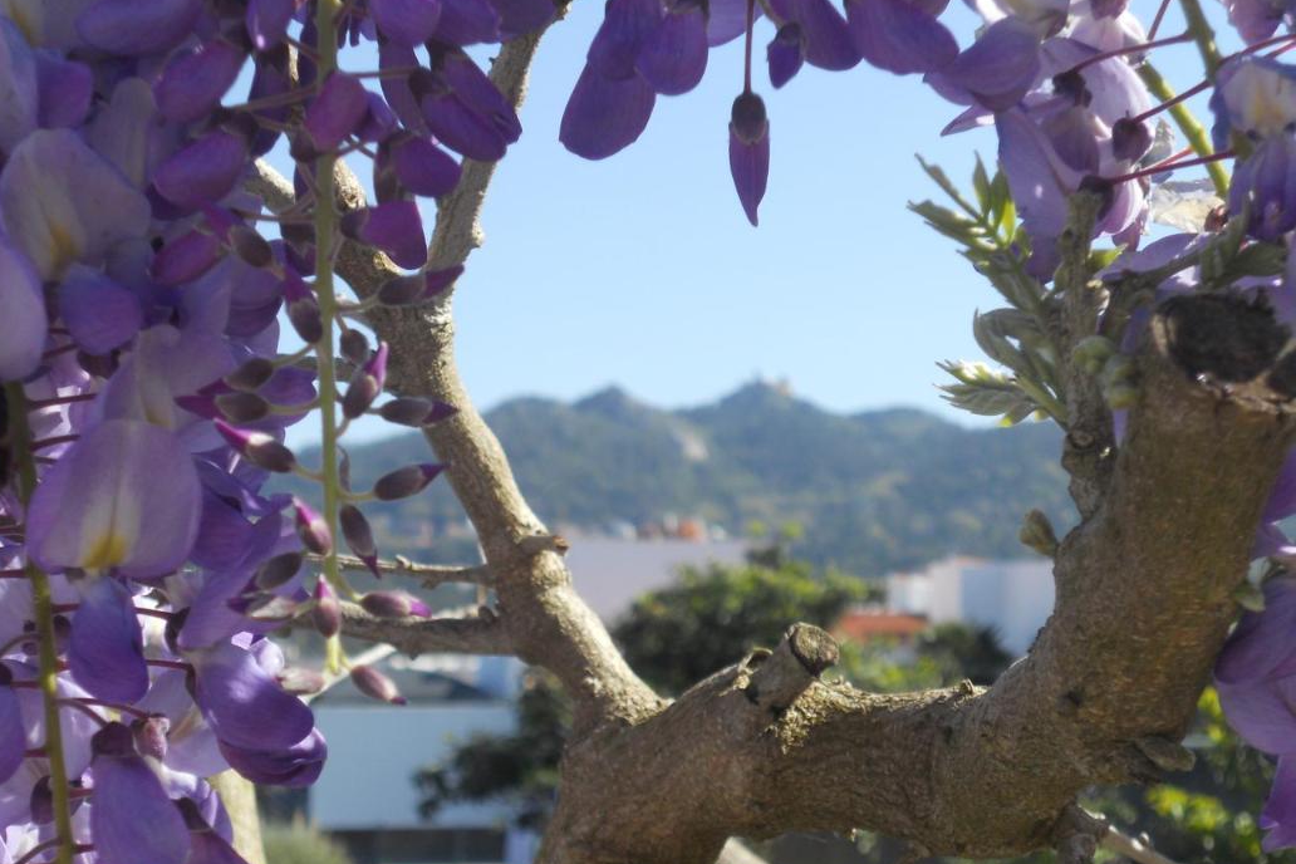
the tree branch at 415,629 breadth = 0.9 centimeters
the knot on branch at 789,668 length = 2.4 centimeters
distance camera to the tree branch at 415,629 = 62.7 centimeters
